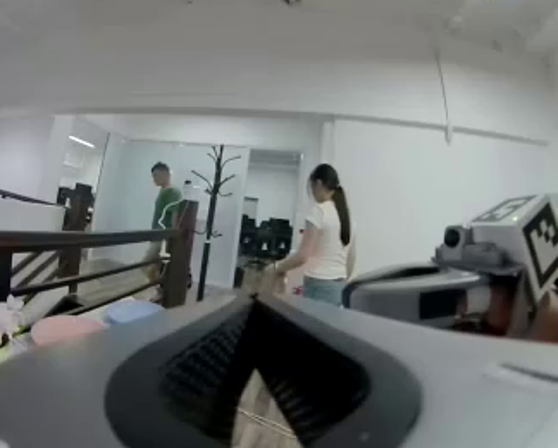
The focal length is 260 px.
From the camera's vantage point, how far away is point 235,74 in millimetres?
2112

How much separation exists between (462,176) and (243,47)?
2353 mm

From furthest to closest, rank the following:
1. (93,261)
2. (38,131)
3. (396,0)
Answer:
(93,261) → (38,131) → (396,0)

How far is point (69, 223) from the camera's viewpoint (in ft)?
7.707

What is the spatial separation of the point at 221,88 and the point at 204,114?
33.2 cm

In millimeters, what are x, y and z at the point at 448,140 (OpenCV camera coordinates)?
(1520, -671, 2032)

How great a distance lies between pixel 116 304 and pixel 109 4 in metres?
3.669

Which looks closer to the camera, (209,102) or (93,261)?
(209,102)

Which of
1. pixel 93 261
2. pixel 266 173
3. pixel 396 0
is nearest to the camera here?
pixel 396 0

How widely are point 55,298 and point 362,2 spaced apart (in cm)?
442.4

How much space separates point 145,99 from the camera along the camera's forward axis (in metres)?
2.175

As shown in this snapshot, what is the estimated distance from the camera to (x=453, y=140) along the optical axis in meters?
2.035

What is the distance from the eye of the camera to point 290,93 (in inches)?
81.92

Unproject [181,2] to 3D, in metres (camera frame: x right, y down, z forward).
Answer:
(-1.062, -2.478, 2.111)

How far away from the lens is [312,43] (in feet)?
6.747

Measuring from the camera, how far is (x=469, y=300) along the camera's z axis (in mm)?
175

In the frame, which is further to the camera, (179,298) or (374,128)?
(179,298)

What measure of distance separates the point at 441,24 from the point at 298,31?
151.8 centimetres

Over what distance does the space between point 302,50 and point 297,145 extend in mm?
1983

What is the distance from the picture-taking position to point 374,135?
82.10 inches

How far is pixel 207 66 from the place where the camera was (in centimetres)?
212.8

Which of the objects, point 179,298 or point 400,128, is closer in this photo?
point 400,128

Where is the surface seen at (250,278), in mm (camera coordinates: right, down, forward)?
(-526, 1045, 4972)
